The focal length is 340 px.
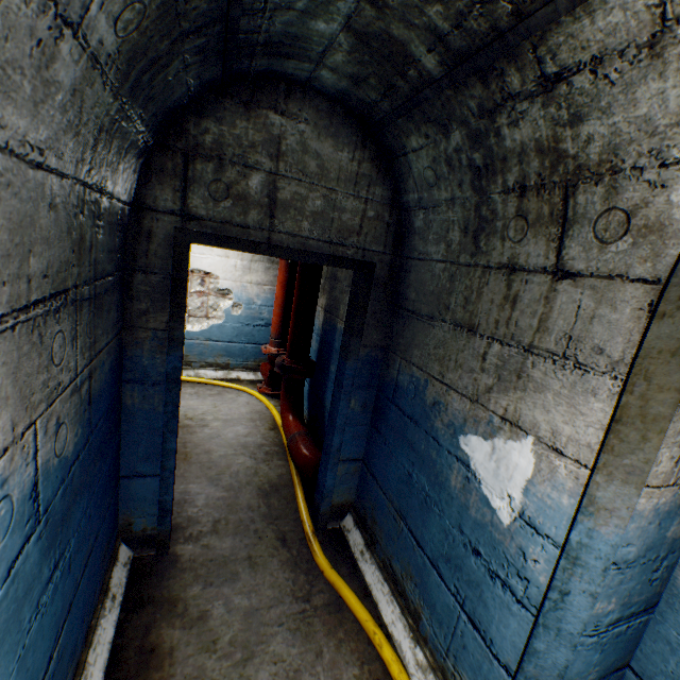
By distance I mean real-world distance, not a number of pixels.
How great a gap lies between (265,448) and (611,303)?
3473 millimetres

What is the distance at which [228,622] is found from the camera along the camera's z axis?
2018 mm

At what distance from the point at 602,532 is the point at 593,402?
46 cm

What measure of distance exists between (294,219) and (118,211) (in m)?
0.92

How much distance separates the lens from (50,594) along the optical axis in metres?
1.16

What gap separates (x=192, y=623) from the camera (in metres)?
1.98

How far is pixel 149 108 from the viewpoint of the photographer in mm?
1453

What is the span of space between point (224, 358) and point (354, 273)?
3734 millimetres

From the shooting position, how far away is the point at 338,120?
2.03 metres

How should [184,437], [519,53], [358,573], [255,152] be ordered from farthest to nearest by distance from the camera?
[184,437], [358,573], [255,152], [519,53]

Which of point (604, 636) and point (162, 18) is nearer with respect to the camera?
point (162, 18)

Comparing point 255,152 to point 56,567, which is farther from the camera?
point 255,152

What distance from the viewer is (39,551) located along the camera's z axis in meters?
1.04

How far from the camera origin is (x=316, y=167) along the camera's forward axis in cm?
206

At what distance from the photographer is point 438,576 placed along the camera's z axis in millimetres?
1859

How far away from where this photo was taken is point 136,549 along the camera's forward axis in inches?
91.2

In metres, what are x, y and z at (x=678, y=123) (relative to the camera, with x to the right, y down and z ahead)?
(0.92, -0.59, 0.92)

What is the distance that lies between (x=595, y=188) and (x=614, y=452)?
896 mm

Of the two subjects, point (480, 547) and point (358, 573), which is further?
point (358, 573)

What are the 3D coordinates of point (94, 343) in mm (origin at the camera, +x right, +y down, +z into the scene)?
(-1022, 15, 1413)

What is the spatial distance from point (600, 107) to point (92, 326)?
196 cm

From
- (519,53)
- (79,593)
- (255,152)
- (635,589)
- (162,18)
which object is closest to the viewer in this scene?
(162,18)

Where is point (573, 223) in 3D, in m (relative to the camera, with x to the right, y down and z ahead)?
(0.86, -0.43, 1.26)
